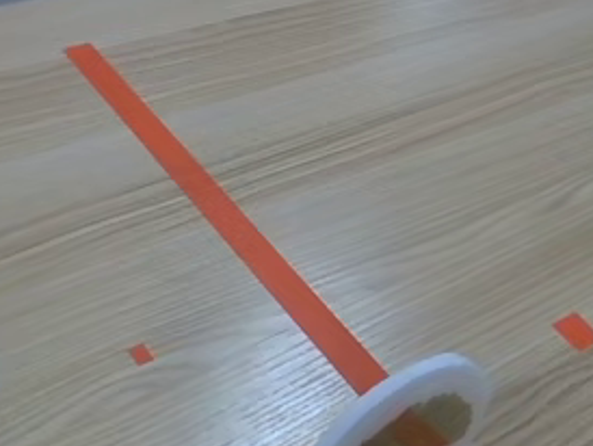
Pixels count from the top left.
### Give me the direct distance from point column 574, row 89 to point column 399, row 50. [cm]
12.3 centimetres

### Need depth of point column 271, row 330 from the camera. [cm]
39.7 centimetres

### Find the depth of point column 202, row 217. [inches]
17.5 inches

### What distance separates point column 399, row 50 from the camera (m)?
0.602 metres

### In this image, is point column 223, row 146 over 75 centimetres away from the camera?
no

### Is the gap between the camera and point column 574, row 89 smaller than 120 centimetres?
yes

